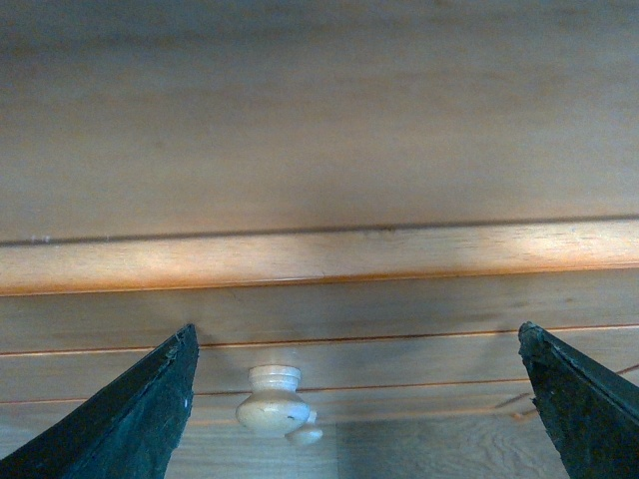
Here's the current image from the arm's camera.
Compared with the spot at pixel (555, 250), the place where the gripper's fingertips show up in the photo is lower.
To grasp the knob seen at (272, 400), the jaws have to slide left.
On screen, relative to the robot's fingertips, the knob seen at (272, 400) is lower.
